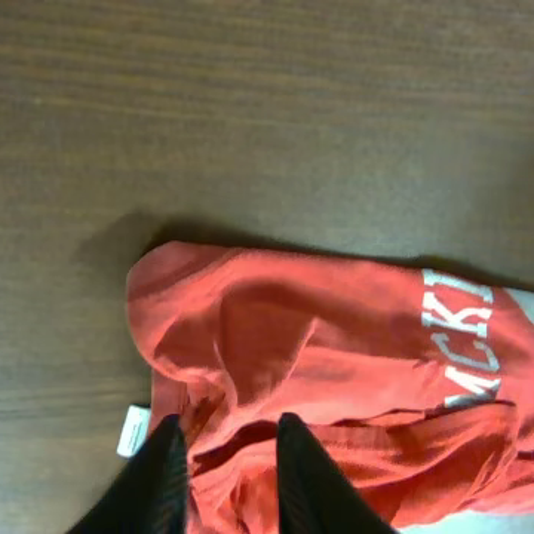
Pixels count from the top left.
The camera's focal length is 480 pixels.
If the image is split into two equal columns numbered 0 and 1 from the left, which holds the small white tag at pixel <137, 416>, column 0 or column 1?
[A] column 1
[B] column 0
B
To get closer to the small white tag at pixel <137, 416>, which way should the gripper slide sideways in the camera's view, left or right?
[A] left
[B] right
A
